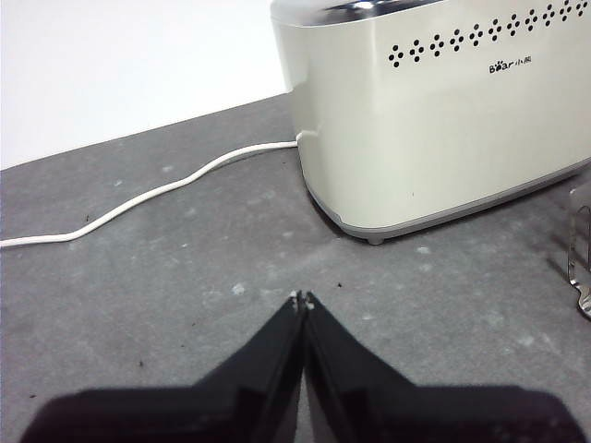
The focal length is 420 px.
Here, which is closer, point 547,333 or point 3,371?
point 547,333

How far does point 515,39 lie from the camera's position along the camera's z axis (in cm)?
26.6

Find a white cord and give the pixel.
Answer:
(139, 197)

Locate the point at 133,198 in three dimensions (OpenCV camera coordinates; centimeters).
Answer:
(-20.1, -2.8, 50.0)

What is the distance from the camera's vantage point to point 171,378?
269 mm

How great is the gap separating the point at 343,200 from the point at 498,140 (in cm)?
11.9

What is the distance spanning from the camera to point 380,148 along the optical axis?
0.284 m

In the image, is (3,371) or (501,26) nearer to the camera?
(501,26)

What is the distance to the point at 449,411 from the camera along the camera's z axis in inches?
2.10

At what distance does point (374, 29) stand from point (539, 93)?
13.6 centimetres

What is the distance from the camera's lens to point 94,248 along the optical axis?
42.4cm

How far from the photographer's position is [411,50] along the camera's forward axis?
252mm

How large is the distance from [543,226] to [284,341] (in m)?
0.295

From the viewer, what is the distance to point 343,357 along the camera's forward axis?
8.9 centimetres

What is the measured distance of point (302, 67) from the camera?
28.7cm

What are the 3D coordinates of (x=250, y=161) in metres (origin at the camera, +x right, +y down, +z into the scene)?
(-0.066, -0.077, 0.530)

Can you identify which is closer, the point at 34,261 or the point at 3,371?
the point at 3,371

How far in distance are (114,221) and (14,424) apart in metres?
0.241
